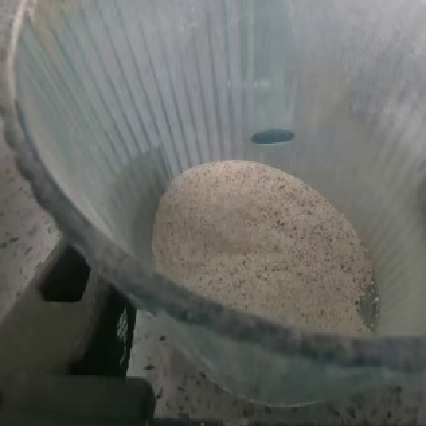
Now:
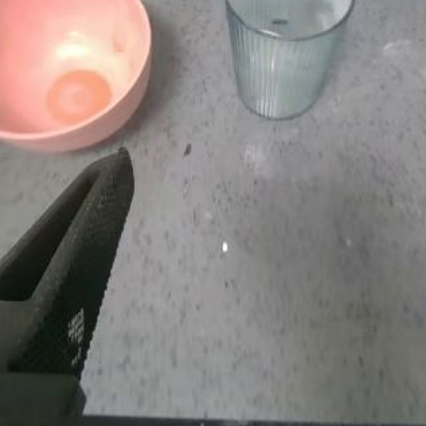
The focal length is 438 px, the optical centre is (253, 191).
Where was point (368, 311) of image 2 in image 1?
out of view
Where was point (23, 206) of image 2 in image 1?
out of view
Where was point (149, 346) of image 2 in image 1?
out of view
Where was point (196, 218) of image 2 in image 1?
out of view
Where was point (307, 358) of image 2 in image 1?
out of view
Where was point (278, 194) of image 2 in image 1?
out of view
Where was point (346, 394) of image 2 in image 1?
out of view
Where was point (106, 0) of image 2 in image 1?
out of view
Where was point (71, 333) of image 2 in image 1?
on the gripper
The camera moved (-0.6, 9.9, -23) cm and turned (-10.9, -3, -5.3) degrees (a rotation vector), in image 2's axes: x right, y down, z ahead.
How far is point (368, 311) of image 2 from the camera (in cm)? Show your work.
Same point in image 1: out of view, so can't triangulate
Estimated depth ~ 31.0 cm
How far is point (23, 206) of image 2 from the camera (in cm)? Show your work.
Same point in image 1: out of view, so can't triangulate
Estimated depth ~ 33.4 cm
